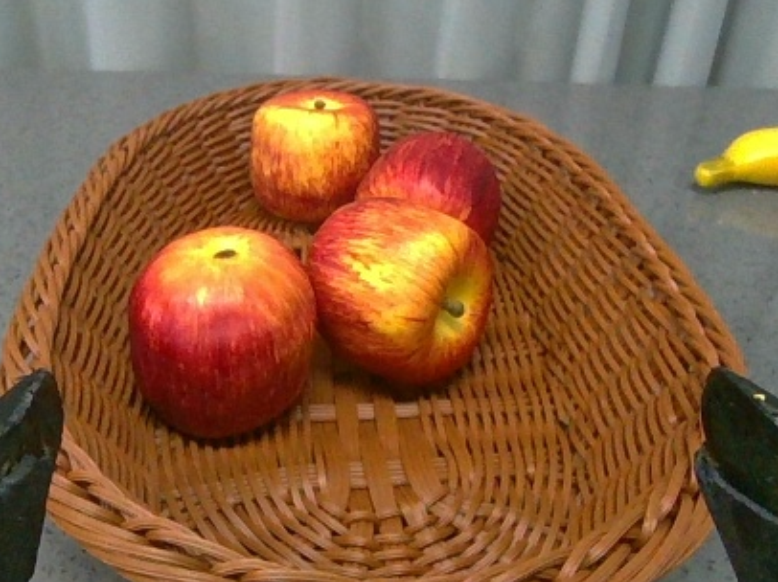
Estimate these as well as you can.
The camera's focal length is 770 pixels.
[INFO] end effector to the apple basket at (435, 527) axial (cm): 8.6
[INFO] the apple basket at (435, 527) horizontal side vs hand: right
